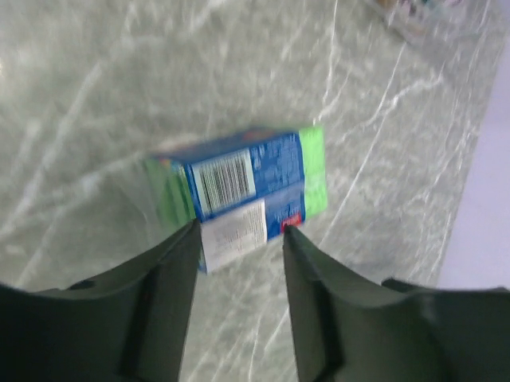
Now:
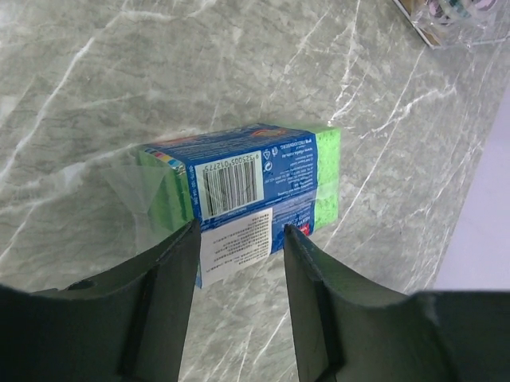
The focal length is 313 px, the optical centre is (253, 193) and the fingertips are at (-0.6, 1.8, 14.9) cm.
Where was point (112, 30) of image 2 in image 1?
[114, 56]
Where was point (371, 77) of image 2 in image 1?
[355, 75]
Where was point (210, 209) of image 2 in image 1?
[208, 204]
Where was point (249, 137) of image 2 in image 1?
[240, 138]
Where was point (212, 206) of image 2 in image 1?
[210, 201]
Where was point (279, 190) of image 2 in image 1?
[269, 183]
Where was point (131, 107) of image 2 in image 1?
[135, 120]
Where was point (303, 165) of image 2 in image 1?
[289, 160]
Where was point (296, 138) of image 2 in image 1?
[280, 135]
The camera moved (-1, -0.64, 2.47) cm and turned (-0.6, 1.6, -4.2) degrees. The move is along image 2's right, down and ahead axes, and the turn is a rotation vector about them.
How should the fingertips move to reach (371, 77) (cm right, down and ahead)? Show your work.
In image 1: (355, 75)
Lens distortion: small
With the camera's turn undone = (355, 75) rotated by (0.6, -1.6, 4.2) degrees = (354, 80)
Parallax in x = 354 - 371 = -17 px
Pixels from centre = 354 - 253 = 101 px
Depth = (focal length * move right - pixels from centre * move ahead) / parallax = (313 * (-1) - 101 * 2.47) / (-17) = (-313 - 249.47) / (-17) = -562.47 / (-17) = 33.1 cm
Right of the camera = (x - centre x) * depth / focal length = (371 - 253) * 33.1 / 313 = 12.5 cm
Down from the camera = (y - centre y) * depth / focal length = (77 - 193) * 33.1 / 313 = -12.3 cm
From the fingertips = (right, down, depth) - fingertips = (12.5, -12.3, 33.1) - (-0.6, 1.8, 14.9) = (13.1, -14.1, 18.2) cm
If I closed now, would that point be between the fingertips? no
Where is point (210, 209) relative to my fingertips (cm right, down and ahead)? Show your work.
In image 1: (208, 204)
Lens distortion: small
With the camera's turn undone = (208, 204) rotated by (0.6, -1.6, 4.2) degrees = (198, 197)
Parallax in x = 198 - 210 = -12 px
Pixels from centre = 198 - 253 = -55 px
Depth = (focal length * move right - pixels from centre * move ahead) / parallax = (313 * (-1) - (-55) * 2.47) / (-12) = (-313 - (-135.85)) / (-12) = -177.15 / (-12) = 14.8 cm
Right of the camera = (x - centre x) * depth / focal length = (210 - 253) * 14.8 / 313 = -2.0 cm
Down from the camera = (y - centre y) * depth / focal length = (209 - 193) * 14.8 / 313 = 0.8 cm
From the fingertips = (right, down, depth) - fingertips = (-2.0, 0.8, 14.8) - (-0.6, 1.8, 14.9) = (-1.4, -1.0, -0.1) cm
If I closed now, would that point be between the fingertips? maybe
